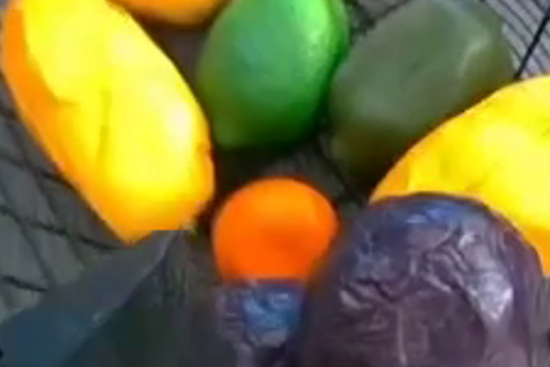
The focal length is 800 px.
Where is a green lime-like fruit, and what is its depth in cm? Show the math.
Position in the image: (270, 62)
Opposite edges: (203, 36), (329, 89)
Span in pixels = √((329 − 203)² + (89 − 36)²) = 137 px
Actual span ≈ 4.9 cm
Depth = focal length × actual span ÷ span in pixels = 800 × 4.9 ÷ 137 = 28.6 cm
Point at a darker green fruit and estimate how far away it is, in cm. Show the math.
Position in the image: (416, 72)
Opposite edges: (325, 137), (495, 13)
Span in pixels = √((495 − 325)² + (137 − 13)²) = 210 px
Actual span ≈ 7.3 cm
Depth = focal length × actual span ÷ span in pixels = 800 × 7.3 ÷ 210 = 27.8 cm
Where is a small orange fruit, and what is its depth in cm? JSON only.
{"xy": [275, 226], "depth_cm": 25.9}
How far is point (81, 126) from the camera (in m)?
0.264
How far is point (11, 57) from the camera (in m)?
0.281
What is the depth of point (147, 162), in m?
0.264
